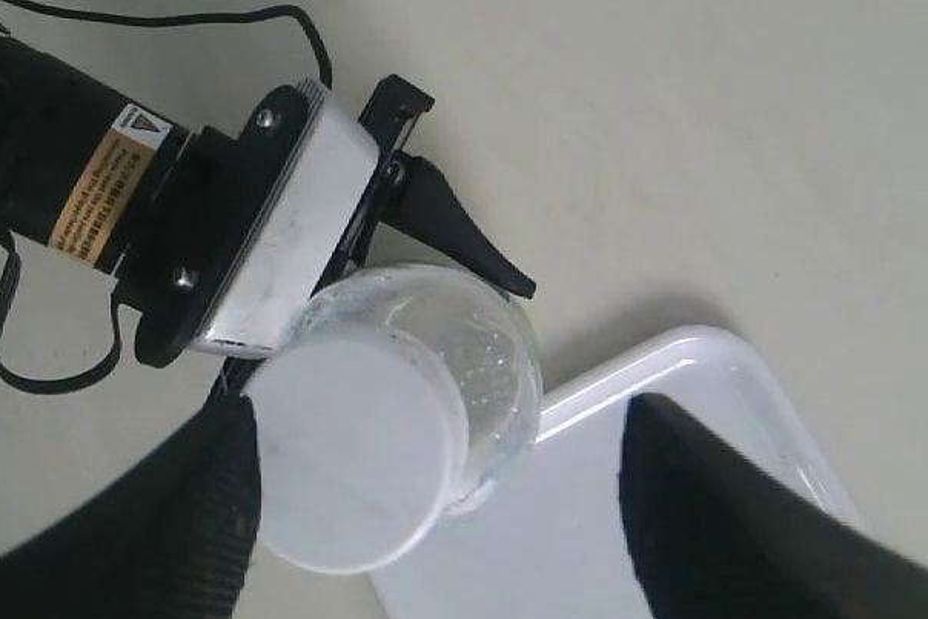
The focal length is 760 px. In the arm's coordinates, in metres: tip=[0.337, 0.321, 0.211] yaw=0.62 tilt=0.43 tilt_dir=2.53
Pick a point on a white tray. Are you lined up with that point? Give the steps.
White tray: pixel (533, 566)
Spot straight below the gripper: (445, 452)
Offset right in the image ≈ 0.015 m
Offset up in the image ≈ -0.098 m
Image right, in the arm's axes = (cos(yaw), sin(yaw)) = (cos(0.62), sin(0.62)) = (0.814, 0.581)
Image up, in the arm's axes = (-sin(yaw), cos(yaw)) = (-0.581, 0.814)
Move = offset right × image right + offset up × image up = 0.015 × (0.814, 0.581) + (-0.098) × (-0.581, 0.814) = (0.069, -0.071) m
New position = tip + move = (0.337, 0.321) + (0.069, -0.071) = (0.406, 0.250) m
Distance to move = √(0.069² + (-0.071)²) = 0.099 m
Lined up (within 0.02 m)? 0.099 ≥ 0.02, so no
